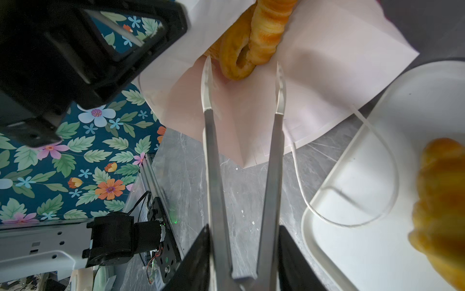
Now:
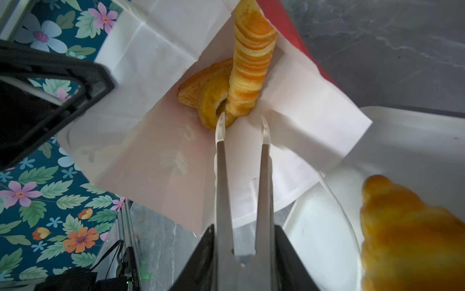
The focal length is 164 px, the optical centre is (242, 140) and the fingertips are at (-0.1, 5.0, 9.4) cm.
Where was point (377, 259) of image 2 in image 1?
[438, 218]
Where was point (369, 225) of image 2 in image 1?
[431, 186]
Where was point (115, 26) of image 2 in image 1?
out of view
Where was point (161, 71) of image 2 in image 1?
[224, 13]
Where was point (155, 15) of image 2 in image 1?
out of view
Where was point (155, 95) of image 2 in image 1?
[208, 40]
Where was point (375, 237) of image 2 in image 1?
[438, 198]
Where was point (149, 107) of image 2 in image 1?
[202, 52]
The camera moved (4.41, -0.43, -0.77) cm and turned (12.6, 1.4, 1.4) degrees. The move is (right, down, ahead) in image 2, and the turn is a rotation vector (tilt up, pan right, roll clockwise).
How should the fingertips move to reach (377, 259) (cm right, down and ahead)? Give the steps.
Match in image 1: (438, 218)
Lens distortion: small
With the camera's turn undone = (438, 218) rotated by (-12.6, -1.4, -1.4) degrees = (457, 259)
Parallax in x = 457 − 377 = 80 px
Pixels from centre = 457 − 242 = 215 px
Depth = (focal length × move right − pixels from centre × move ahead) ÷ parallax = (164 × 4.41 − 215 × (-0.77)) ÷ 80 = (723.24 − (-165.55)) ÷ 80 = 888.79 ÷ 80 = 11.1 cm
Right of the camera ≈ 9.1 cm
Down from the camera ≈ 7.6 cm
Offset = (right, down, depth) − fingertips = (9.1, 7.6, 11.1) − (-0.1, 5.0, 9.4) = (9.2, 2.6, 1.7) cm
Would closing now pinch that exact spot? no
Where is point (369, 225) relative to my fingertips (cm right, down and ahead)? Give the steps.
Match in image 1: (431, 186)
Lens distortion: small
With the camera's turn undone = (431, 186) rotated by (-12.6, -1.4, -1.4) degrees = (439, 221)
Parallax in x = 439 − 369 = 70 px
Pixels from centre = 439 − 242 = 197 px
Depth = (focal length × move right − pixels from centre × move ahead) ÷ parallax = (164 × 4.41 − 197 × (-0.77)) ÷ 70 = (723.24 − (-151.69)) ÷ 70 = 874.93 ÷ 70 = 12.5 cm
Right of the camera ≈ 9.7 cm
Down from the camera ≈ 6.1 cm
Offset = (right, down, depth) − fingertips = (9.7, 6.1, 12.5) − (-0.1, 5.0, 9.4) = (9.8, 1.1, 3.1) cm
Would closing now pinch that exact spot? no
